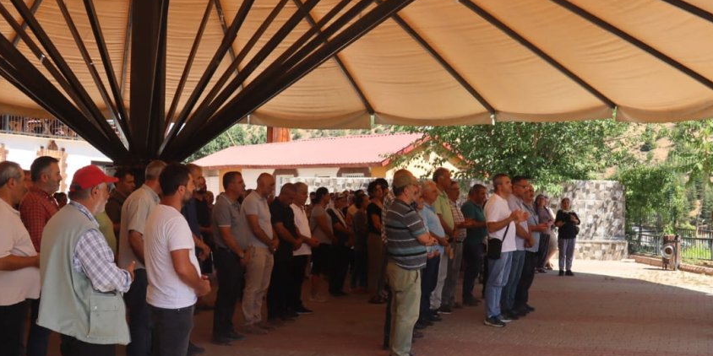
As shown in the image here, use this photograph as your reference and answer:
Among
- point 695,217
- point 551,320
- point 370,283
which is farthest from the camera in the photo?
point 695,217

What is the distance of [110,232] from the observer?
6580 mm

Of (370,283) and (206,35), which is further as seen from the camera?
(370,283)

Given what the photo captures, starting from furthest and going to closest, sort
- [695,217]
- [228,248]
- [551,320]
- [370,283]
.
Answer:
[695,217]
[370,283]
[551,320]
[228,248]

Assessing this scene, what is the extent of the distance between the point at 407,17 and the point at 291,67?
2.98m

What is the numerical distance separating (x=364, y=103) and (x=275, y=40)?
584 cm

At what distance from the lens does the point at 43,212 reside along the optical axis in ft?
21.9

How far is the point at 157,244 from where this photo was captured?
246 inches

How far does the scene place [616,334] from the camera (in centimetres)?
1142

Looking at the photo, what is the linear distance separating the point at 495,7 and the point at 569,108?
3462mm

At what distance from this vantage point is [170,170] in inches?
251

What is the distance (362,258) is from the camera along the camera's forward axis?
52.9 ft

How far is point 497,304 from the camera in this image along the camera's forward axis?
11.7 m

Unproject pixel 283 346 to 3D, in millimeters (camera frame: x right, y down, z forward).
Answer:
(-852, 1977, 10207)

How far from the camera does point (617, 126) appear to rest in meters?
29.4

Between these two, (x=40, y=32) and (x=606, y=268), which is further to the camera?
(x=606, y=268)

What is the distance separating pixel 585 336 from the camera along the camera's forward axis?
36.9 ft

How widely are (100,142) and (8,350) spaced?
313 centimetres

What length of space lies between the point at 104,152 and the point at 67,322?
395cm

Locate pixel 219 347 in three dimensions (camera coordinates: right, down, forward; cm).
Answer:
(-156, 194, 1002)

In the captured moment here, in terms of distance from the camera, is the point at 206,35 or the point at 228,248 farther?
the point at 206,35

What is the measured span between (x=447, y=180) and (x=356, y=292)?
390 cm

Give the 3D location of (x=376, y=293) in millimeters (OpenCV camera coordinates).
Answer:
(333, 1921, 14400)
